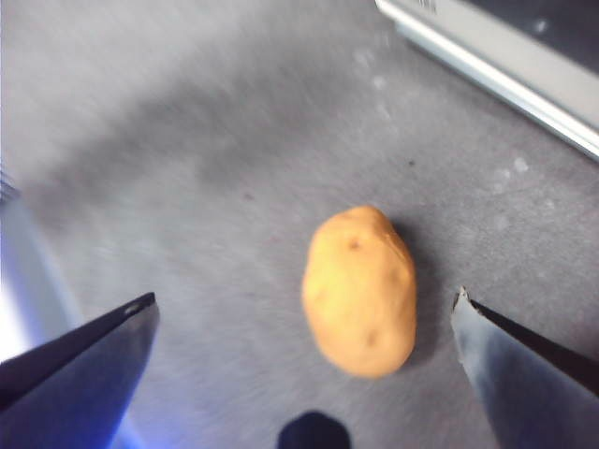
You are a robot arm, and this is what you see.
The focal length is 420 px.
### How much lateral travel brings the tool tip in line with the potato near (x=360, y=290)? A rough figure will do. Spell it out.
one inch right

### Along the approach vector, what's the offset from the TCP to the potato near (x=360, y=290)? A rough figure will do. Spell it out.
three inches

